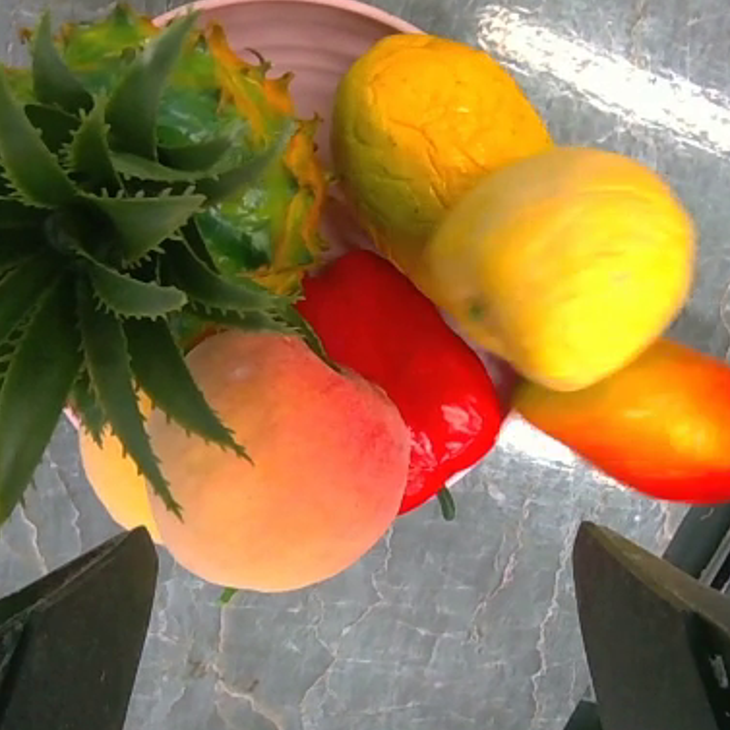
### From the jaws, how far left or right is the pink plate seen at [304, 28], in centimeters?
2.1 to the left

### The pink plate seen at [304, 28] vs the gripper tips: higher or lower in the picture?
higher

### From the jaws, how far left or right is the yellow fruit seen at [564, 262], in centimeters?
5.0 to the right

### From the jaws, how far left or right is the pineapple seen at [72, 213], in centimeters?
5.7 to the left

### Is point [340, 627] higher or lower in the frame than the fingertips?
lower

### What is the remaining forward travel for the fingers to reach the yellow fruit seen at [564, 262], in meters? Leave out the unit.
0.074

